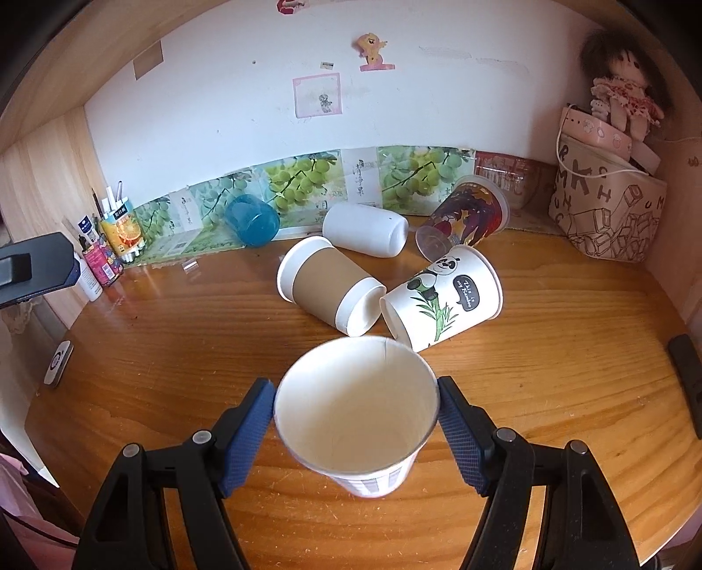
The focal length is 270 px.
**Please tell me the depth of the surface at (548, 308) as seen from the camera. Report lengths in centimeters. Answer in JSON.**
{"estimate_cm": 23.6}

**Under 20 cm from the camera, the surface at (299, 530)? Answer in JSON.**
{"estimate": true}

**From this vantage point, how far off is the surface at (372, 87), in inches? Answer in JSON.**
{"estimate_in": 11.5}

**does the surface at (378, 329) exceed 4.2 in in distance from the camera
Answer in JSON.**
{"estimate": true}

